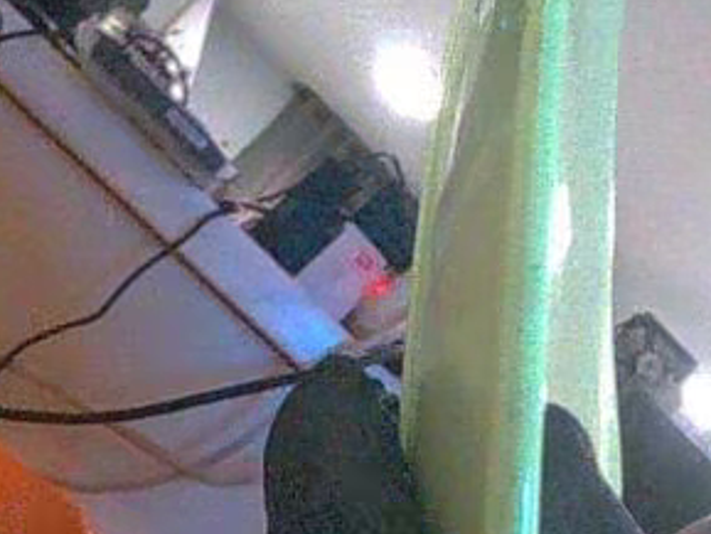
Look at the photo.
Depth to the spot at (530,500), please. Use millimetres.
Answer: It's 65 millimetres away.
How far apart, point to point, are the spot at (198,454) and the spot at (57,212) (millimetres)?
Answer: Roughly 161 millimetres in a straight line.
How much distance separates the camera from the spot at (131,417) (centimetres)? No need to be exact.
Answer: Approximately 56 centimetres.
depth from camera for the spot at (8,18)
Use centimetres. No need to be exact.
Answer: Around 55 centimetres.
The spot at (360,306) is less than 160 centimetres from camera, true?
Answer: Yep.
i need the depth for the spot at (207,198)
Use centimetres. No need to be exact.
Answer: Estimated at 57 centimetres.
